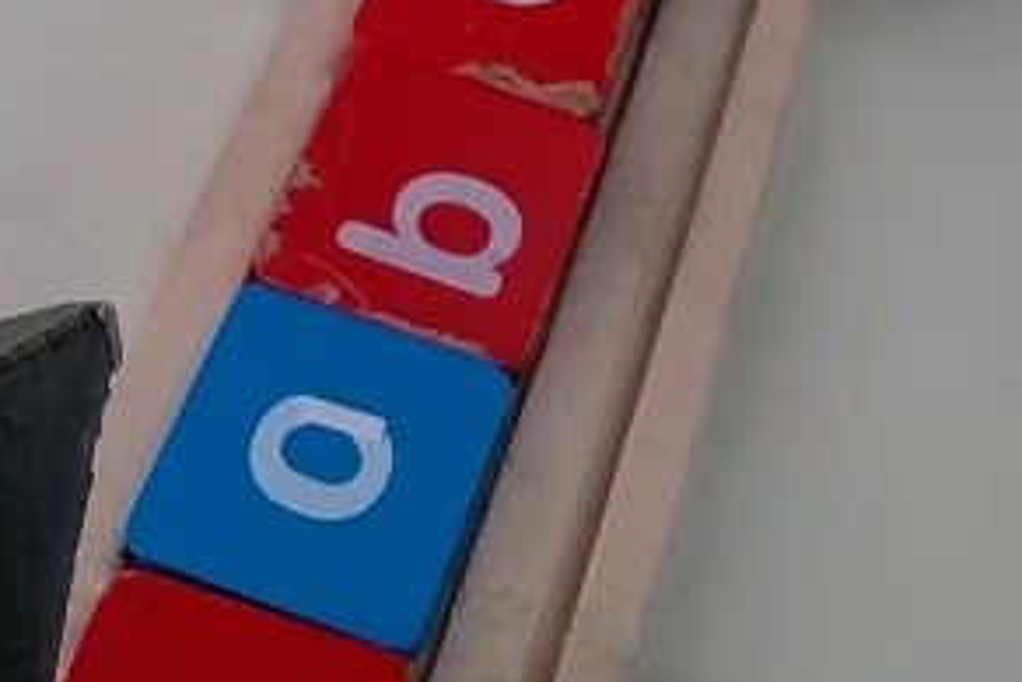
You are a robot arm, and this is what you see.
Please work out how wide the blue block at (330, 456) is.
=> 3.1 cm
